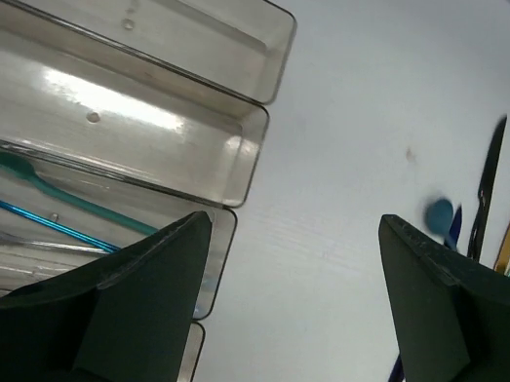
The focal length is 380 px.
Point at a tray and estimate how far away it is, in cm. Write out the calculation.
Location: (85, 102)
Endpoints: (99, 168), (136, 57)
Span in pixels = √((136 − 99)² + (168 − 57)²) = 117 px
Physical span ≈ 9.2 cm
Distance from the camera = focal length × physical span ÷ span in pixels = 380 × 9.2 ÷ 117 = 29.9 cm
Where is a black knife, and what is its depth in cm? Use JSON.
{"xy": [486, 186], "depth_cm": 45.4}
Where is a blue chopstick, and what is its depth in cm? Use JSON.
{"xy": [22, 212], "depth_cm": 26.0}
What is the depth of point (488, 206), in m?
0.453
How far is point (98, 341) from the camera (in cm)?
7.3
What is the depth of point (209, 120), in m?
0.318
